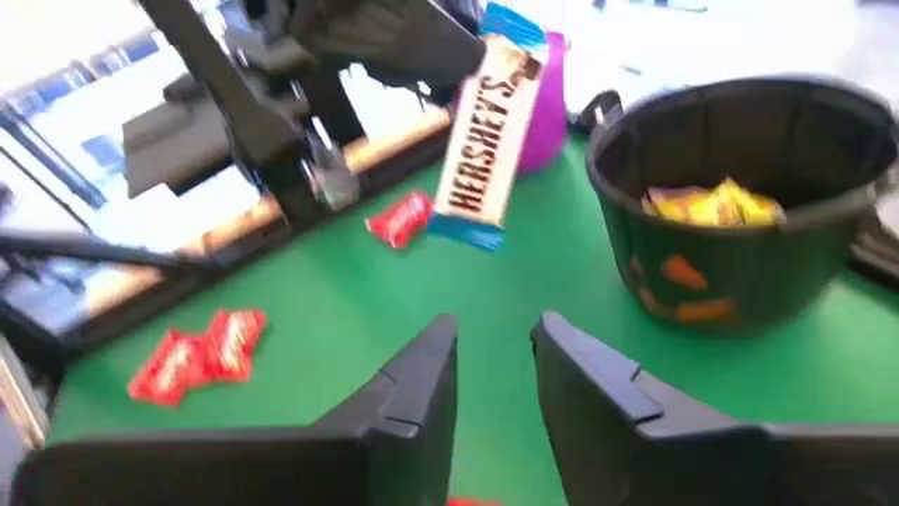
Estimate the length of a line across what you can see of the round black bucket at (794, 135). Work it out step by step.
Physical size ≈ 18.2 cm
Edge pixels: (722, 83), (792, 314)
Size in pixels = √((792 - 722)² + (314 - 83)²) = 241 px
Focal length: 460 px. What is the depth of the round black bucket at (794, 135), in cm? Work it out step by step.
Depth = focal length × physical size / size in pixels = 460 × 18.2 / 241 = 34.7 cm
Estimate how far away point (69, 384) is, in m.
0.55
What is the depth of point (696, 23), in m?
2.58
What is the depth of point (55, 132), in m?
2.83
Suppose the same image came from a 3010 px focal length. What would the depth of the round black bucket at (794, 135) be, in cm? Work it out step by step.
Depth = focal length × physical size / size in pixels = 3010 × 18.2 / 241 = 227.3 cm
